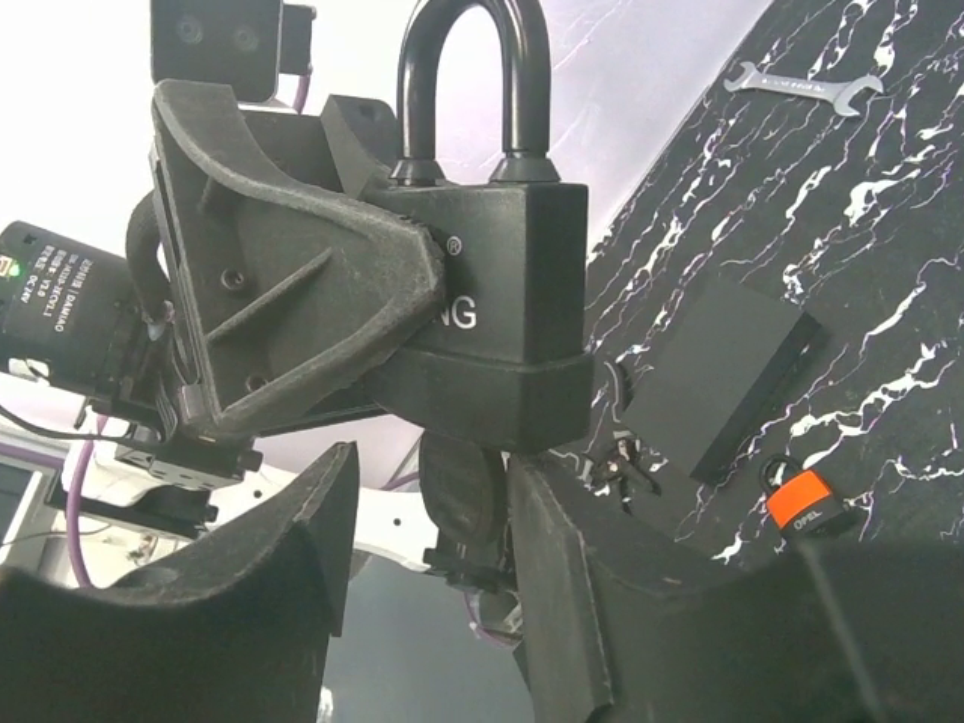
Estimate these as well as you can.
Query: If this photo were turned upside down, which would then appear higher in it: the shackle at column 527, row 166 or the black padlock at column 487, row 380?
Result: the black padlock
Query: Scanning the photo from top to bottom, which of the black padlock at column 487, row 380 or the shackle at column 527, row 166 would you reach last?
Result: the black padlock
